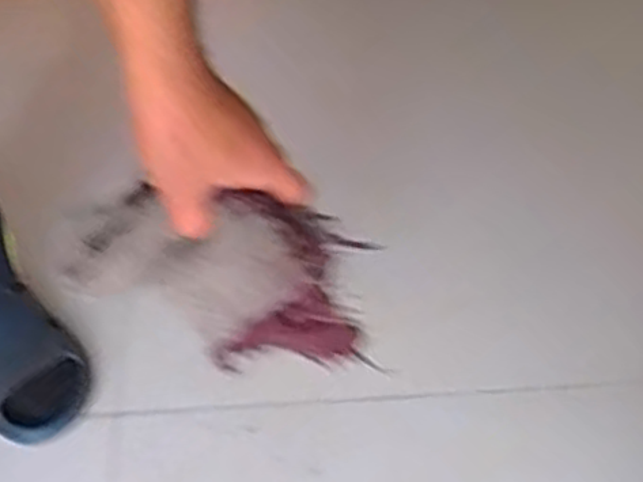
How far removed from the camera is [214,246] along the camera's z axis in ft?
1.74

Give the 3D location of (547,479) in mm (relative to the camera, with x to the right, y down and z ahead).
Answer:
(211, 224, 825)

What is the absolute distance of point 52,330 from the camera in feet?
2.94

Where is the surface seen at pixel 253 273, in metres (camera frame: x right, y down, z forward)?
(-0.041, 0.020, 0.526)

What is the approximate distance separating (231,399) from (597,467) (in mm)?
360

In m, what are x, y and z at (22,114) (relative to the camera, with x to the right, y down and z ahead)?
(-0.485, -0.205, 1.387)

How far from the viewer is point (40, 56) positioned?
4.553 ft

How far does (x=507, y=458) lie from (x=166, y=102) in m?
0.53

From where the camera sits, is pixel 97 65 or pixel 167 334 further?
pixel 97 65

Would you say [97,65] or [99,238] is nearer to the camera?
[99,238]

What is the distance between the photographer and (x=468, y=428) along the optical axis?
85.5 cm

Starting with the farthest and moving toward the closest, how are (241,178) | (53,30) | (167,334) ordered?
(53,30) → (167,334) → (241,178)

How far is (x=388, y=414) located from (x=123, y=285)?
39.1 cm

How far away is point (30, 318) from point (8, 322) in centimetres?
2.2

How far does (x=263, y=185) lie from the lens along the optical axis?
542 millimetres

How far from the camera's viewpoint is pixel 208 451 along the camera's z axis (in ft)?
2.79

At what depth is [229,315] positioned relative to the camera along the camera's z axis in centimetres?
53.7

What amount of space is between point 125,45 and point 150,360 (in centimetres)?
52.0

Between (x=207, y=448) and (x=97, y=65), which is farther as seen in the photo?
(x=97, y=65)

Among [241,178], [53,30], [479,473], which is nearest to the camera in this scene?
[241,178]

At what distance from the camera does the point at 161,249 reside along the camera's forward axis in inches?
21.46

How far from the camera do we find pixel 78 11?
139.5 cm

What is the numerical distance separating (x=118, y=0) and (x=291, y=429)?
0.52 metres
